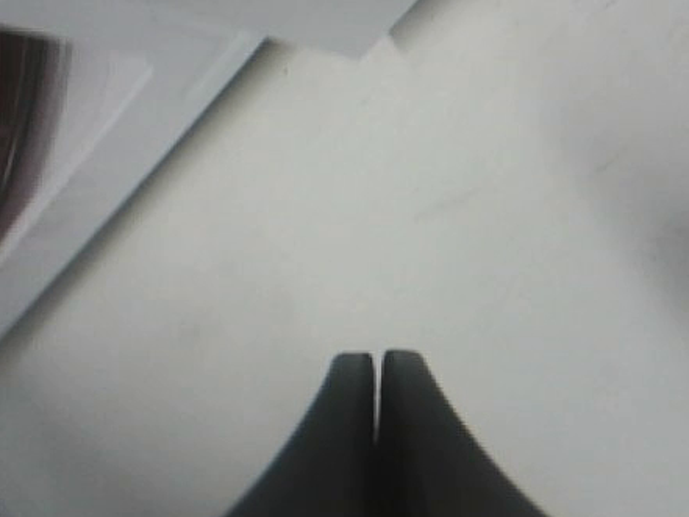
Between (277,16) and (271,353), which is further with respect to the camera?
(271,353)

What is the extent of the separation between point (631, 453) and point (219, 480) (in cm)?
15.7

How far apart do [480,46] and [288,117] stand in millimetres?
80

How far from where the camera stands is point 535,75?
206 millimetres

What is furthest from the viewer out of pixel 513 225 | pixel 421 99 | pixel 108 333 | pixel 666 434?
pixel 108 333

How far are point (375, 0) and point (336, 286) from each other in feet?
0.31

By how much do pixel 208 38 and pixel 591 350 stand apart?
12.3 centimetres

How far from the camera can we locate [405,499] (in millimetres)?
84

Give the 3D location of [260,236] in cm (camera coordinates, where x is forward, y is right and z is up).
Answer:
(28.1, -3.0, 0.8)

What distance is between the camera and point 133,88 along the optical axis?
0.20 metres

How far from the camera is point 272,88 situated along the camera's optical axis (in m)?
0.28

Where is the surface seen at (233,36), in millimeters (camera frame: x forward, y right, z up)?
(193, -28, 55)

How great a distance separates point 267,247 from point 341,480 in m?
0.20

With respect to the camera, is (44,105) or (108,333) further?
(108,333)

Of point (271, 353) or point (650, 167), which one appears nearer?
point (650, 167)

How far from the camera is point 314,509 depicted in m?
0.08

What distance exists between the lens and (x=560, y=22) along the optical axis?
0.20 metres

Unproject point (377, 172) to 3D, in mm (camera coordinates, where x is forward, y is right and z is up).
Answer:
(244, 10, 27)

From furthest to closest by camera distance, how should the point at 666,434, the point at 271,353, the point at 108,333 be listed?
the point at 108,333
the point at 271,353
the point at 666,434

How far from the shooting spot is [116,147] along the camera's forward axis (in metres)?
0.22

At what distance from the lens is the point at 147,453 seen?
12.68 inches

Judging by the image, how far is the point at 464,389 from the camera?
0.22 metres

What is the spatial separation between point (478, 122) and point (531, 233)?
0.04 meters
